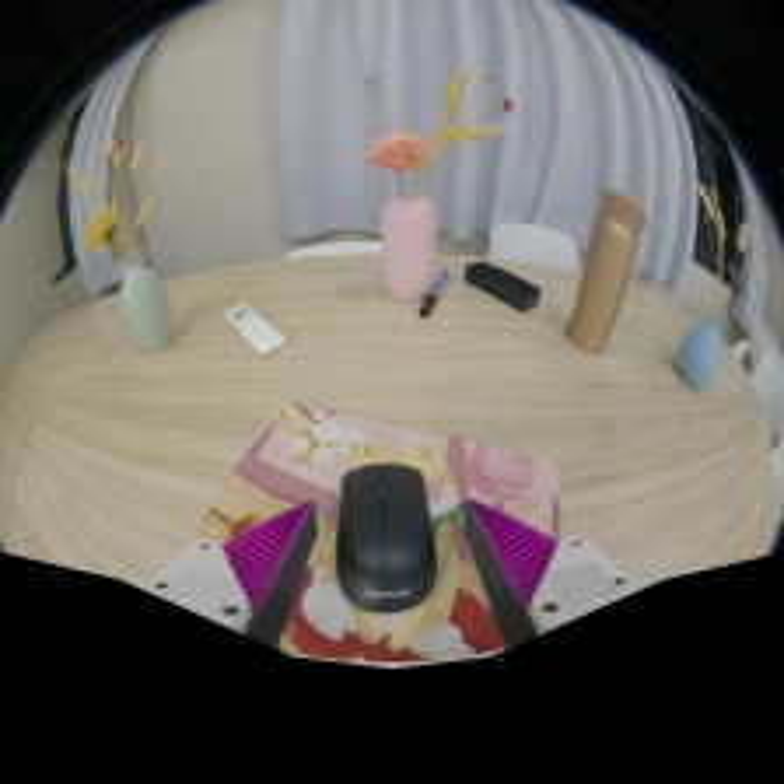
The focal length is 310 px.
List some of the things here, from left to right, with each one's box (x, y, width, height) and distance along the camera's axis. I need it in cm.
1. green vase: [119, 262, 56, 88], 28.6 cm
2. colorful mouse pad: [200, 402, 360, 263], 24.0 cm
3. white remote control: [224, 304, 63, 50], 36.5 cm
4. black computer mouse: [336, 462, 102, 150], 14.5 cm
5. artificial flower: [364, 133, 63, 39], 25.1 cm
6. pink vase: [382, 196, 56, 105], 33.2 cm
7. black case: [466, 262, 73, 50], 43.4 cm
8. white chair: [490, 224, 88, 49], 84.4 cm
9. brown bottle: [567, 189, 81, 165], 22.0 cm

